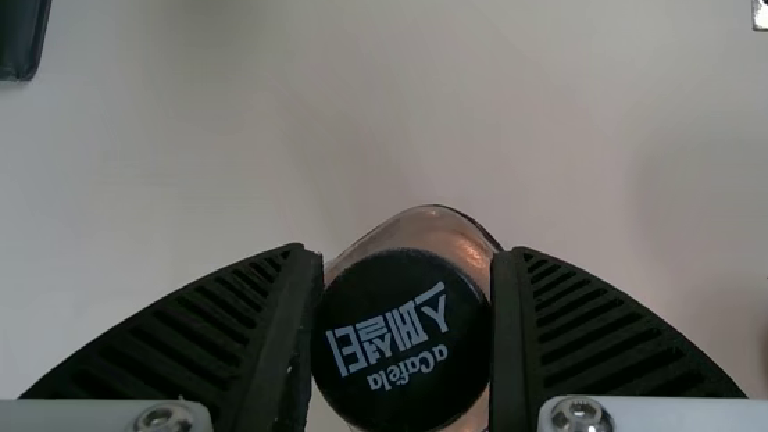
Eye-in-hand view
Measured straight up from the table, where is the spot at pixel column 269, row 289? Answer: 17.6 centimetres
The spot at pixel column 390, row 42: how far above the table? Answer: 0.0 centimetres
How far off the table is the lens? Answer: 28.0 centimetres
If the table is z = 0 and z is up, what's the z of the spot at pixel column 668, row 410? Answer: 20.5 centimetres
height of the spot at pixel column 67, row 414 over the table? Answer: 21.6 centimetres
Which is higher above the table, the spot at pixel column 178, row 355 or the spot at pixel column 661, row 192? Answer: the spot at pixel column 178, row 355
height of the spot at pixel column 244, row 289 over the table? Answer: 17.7 centimetres
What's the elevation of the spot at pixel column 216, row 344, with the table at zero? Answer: 19.3 centimetres
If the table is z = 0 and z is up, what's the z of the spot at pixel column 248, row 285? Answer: 17.5 centimetres
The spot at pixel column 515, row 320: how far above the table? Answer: 17.7 centimetres
